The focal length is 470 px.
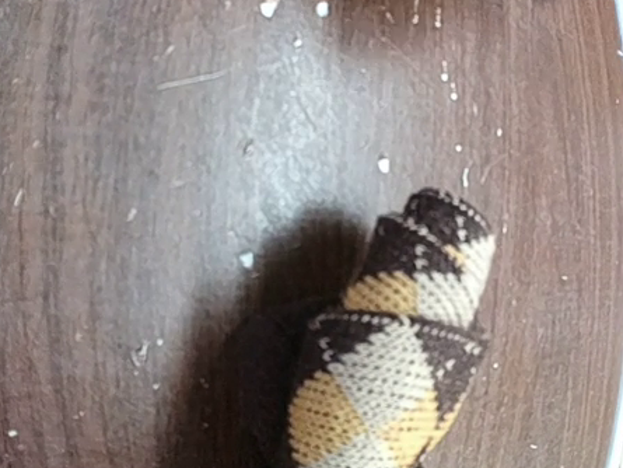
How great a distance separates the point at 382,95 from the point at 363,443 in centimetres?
8.1

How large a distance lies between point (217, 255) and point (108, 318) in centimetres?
2.4

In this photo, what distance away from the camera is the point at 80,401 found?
2.97 inches

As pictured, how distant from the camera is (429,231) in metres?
0.079

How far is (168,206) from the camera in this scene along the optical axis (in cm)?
8.5

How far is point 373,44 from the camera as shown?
0.362 feet

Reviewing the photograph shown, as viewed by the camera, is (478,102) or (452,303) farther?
(478,102)

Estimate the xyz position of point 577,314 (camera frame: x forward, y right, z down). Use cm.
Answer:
(16.4, 10.5, 3.2)

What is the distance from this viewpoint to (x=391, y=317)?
0.071 metres

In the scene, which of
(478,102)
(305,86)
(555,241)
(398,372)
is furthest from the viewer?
(555,241)

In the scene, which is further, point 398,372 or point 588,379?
point 588,379

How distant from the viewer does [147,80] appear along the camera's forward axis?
0.083m

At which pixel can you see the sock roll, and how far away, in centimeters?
(387, 395), 6.7 centimeters

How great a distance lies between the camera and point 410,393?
6.8 cm

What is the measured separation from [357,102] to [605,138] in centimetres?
14.2

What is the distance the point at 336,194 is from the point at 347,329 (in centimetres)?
4.1

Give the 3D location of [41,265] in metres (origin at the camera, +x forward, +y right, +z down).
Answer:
(0.073, -0.047, 0.005)

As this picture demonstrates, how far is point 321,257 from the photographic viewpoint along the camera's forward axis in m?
0.102
